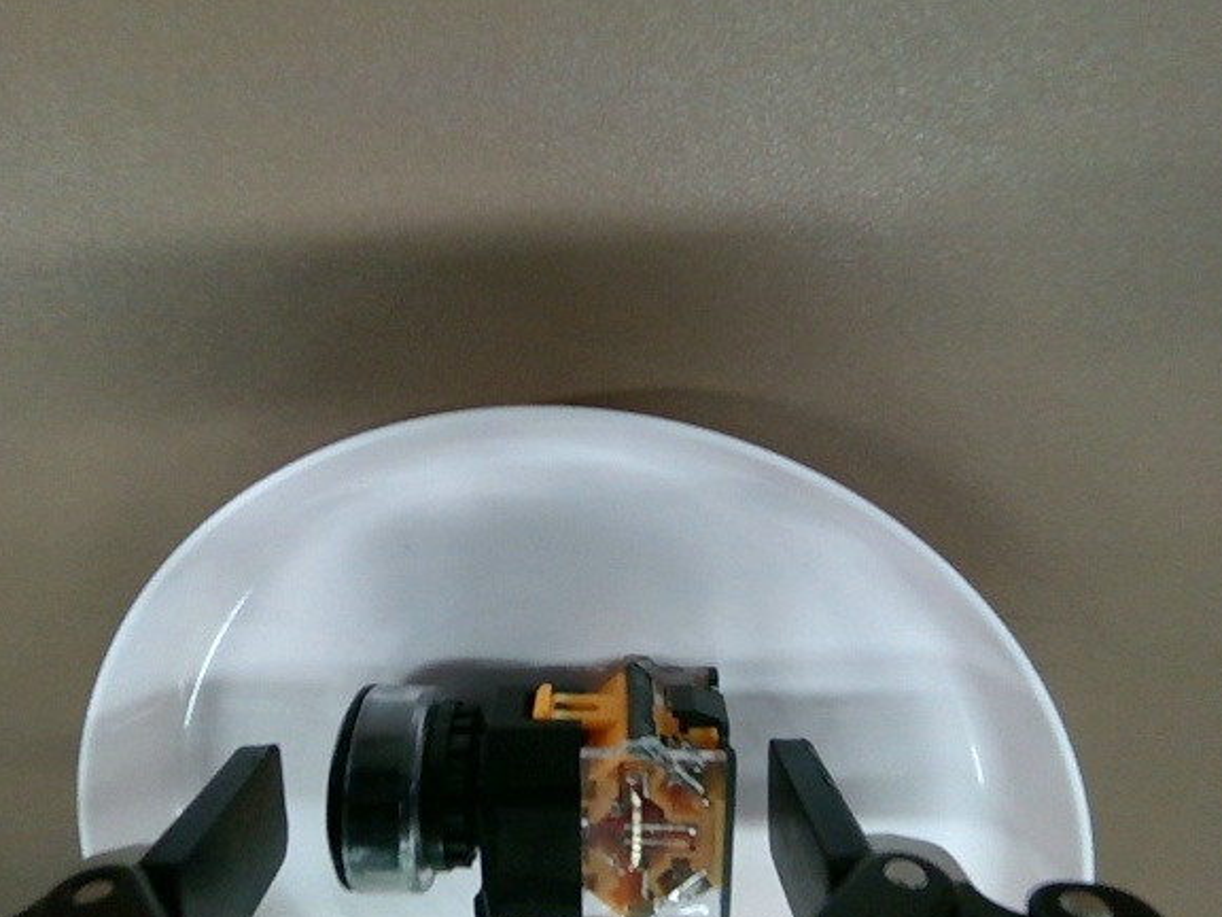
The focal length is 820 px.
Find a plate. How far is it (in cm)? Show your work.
Position in the image: (459, 544)
Edge pixels: (96, 685), (1042, 685)
Span in the image = 1042 - 96 = 946 px
Actual span ≈ 16.6 cm
Depth = focal length · actual span / span in the image = 820 · 16.6 / 946 = 14.4 cm
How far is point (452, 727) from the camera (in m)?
0.144
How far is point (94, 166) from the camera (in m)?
0.143
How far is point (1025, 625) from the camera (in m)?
0.149
